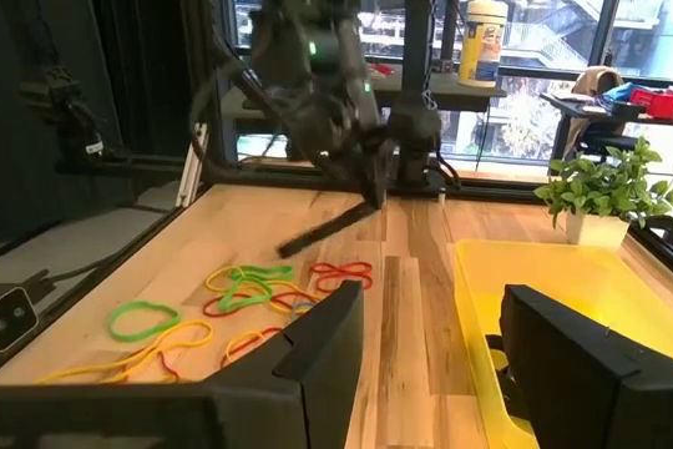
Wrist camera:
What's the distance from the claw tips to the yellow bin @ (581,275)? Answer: Something like 42.2 cm.
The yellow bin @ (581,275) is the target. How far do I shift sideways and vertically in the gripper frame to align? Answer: It's 20.5 cm to the right and 16.6 cm down.
